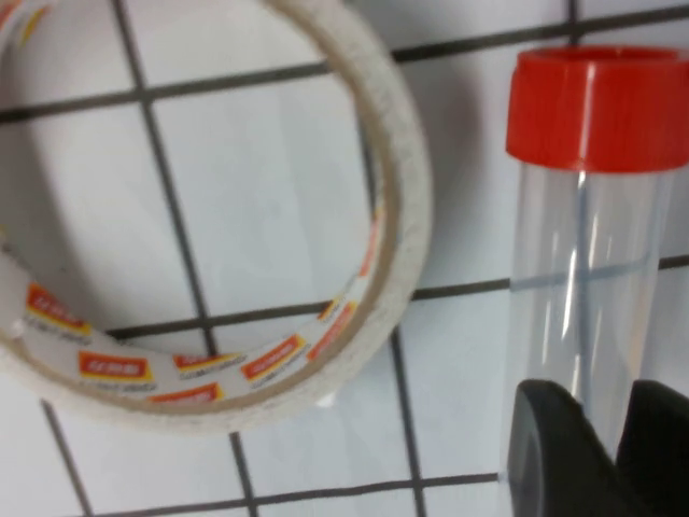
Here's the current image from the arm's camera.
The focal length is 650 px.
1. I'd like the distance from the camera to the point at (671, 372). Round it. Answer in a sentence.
The range from the camera to the point at (671, 372) is 6 inches.
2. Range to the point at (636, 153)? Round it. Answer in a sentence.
The estimated depth of the point at (636, 153) from the camera is 4 inches.
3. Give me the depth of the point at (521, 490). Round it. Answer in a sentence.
The camera sees the point at (521, 490) at a depth of 4 inches.
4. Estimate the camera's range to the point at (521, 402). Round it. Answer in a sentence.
From where the picture was taken, the point at (521, 402) is about 4 inches away.
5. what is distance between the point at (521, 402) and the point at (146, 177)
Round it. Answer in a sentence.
The estimated distance from the point at (146, 177) to the point at (521, 402) is 3 inches.
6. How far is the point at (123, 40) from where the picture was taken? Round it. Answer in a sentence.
The point at (123, 40) sits 5 inches from the camera.
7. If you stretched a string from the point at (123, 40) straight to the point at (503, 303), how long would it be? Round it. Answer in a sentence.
The distance of the point at (123, 40) from the point at (503, 303) is about 4 inches.
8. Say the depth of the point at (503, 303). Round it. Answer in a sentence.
The camera's distance to the point at (503, 303) comes out to 5 inches.
